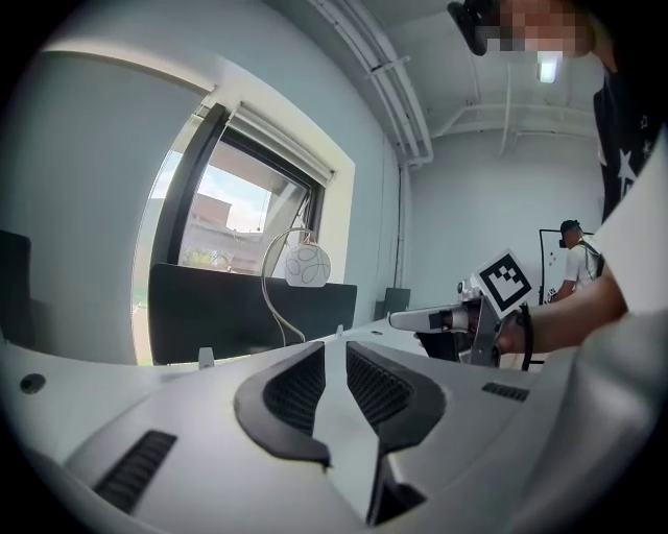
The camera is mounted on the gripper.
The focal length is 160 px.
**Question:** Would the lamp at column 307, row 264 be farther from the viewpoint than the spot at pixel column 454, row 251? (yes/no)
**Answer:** No.

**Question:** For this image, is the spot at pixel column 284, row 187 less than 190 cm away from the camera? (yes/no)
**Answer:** Yes.

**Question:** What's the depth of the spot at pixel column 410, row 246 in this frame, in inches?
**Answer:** 72.3 in.

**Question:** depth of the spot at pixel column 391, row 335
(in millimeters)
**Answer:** 801 mm.

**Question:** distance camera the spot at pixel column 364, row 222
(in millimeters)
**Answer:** 1019 mm.

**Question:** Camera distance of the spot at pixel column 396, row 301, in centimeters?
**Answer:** 131.1 cm.

